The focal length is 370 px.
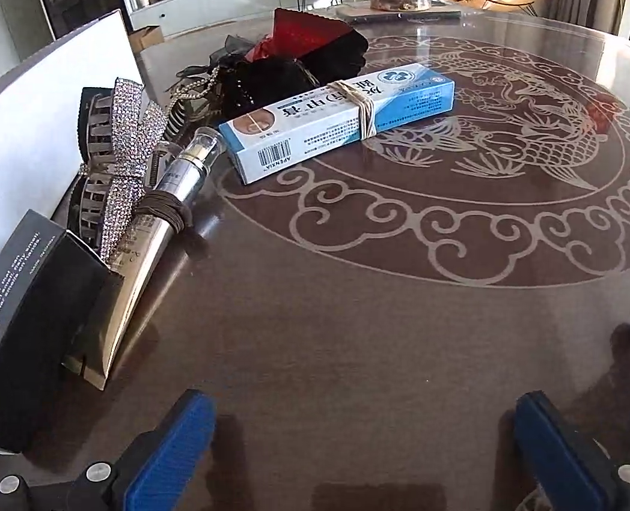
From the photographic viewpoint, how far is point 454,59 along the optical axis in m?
0.289

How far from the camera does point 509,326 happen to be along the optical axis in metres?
0.121

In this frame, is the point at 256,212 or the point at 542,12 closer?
the point at 256,212

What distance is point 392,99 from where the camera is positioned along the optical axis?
0.195m

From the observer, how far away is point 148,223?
15.9cm

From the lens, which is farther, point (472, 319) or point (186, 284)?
point (186, 284)

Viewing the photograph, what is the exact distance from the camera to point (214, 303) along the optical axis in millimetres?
148

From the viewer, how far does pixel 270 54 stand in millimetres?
238

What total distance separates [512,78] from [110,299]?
0.327 metres

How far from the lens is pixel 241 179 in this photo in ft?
0.656

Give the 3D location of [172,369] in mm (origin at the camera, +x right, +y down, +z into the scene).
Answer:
(-57, 43, 132)

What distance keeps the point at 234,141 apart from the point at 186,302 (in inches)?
3.43

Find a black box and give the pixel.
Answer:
[17, 329]

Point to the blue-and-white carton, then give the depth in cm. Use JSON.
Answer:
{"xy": [339, 119], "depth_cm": 19.1}

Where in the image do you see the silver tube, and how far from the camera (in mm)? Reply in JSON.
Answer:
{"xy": [152, 239], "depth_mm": 156}

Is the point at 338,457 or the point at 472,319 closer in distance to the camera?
the point at 338,457

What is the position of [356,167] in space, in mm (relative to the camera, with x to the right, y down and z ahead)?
(21, -47, 192)

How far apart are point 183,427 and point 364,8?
1.647ft

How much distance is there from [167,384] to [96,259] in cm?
6.4

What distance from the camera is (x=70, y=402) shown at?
0.419 ft
